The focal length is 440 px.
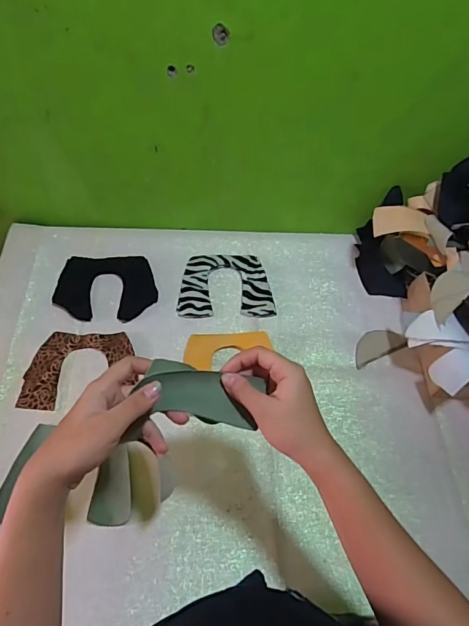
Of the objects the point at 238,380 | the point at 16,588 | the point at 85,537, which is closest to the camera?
the point at 16,588

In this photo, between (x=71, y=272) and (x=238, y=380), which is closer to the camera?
(x=238, y=380)

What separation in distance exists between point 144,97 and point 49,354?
15.42 inches

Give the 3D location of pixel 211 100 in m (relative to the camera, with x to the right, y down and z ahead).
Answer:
(-0.032, -0.296, 0.610)

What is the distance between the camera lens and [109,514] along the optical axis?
21.39 inches

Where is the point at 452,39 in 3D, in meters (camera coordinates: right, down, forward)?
(0.273, -0.344, 0.551)

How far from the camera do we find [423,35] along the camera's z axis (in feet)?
1.794

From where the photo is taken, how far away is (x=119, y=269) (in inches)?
29.52

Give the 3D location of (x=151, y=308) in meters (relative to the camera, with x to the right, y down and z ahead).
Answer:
(-0.135, -0.008, 0.714)

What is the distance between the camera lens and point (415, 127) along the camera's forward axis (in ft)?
2.152

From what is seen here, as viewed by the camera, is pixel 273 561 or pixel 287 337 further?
pixel 287 337

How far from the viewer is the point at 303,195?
75.9 cm

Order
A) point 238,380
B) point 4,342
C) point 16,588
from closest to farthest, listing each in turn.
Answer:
point 16,588
point 238,380
point 4,342

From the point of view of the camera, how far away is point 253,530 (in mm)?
554

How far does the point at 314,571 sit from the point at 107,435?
349 millimetres

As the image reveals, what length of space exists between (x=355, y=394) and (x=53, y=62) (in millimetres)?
610

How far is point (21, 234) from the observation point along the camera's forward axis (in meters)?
0.767

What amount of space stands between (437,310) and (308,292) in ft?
0.708

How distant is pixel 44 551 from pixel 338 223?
68.2cm

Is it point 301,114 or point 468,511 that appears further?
point 301,114

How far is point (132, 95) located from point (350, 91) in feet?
0.987

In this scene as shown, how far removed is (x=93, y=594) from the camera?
0.504 m

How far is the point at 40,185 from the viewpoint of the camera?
724 mm
